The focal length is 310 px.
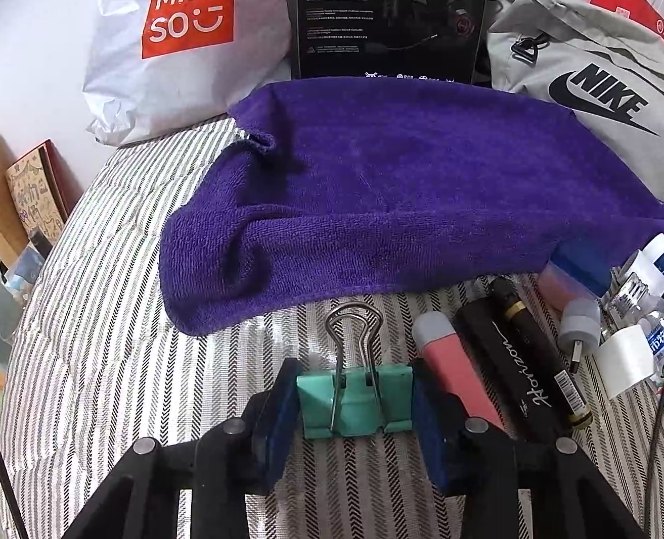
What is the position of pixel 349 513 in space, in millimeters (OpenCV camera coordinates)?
(5, 88, 87)

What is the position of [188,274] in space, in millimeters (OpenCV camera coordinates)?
(-57, 1, 115)

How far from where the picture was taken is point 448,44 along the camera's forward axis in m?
0.27

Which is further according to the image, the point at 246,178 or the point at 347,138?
the point at 347,138

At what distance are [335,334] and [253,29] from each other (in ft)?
0.92

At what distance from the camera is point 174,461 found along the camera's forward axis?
6.2cm

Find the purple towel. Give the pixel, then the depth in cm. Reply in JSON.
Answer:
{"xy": [384, 190], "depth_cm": 18.7}

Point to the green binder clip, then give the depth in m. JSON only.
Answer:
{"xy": [355, 405], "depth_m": 0.103}

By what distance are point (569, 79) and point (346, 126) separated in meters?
0.27

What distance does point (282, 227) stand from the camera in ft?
0.41

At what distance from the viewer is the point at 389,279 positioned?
140 millimetres

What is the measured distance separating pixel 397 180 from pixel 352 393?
0.462 feet

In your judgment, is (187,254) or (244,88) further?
(244,88)

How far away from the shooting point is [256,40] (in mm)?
233

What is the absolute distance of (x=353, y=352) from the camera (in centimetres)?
12.9

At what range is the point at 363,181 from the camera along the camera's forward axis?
192mm

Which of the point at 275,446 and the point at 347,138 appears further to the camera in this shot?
the point at 347,138

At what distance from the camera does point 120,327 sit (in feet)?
0.46

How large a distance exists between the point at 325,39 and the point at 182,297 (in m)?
0.31
